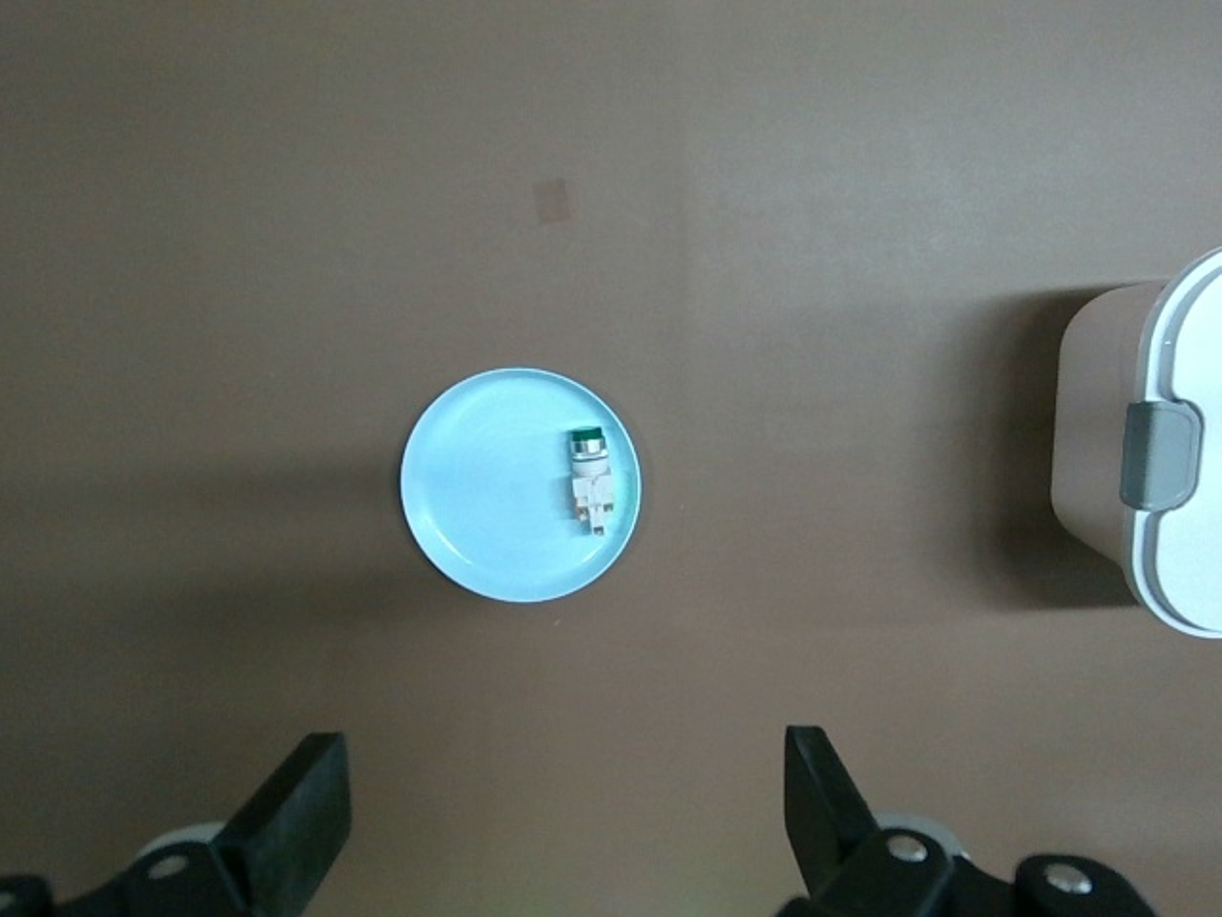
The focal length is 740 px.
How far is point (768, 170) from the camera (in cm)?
53.8
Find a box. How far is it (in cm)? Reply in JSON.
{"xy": [1175, 459], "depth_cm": 42.3}
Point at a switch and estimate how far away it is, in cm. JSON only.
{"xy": [589, 480], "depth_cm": 54.8}
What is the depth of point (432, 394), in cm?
56.9
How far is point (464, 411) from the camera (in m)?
0.569
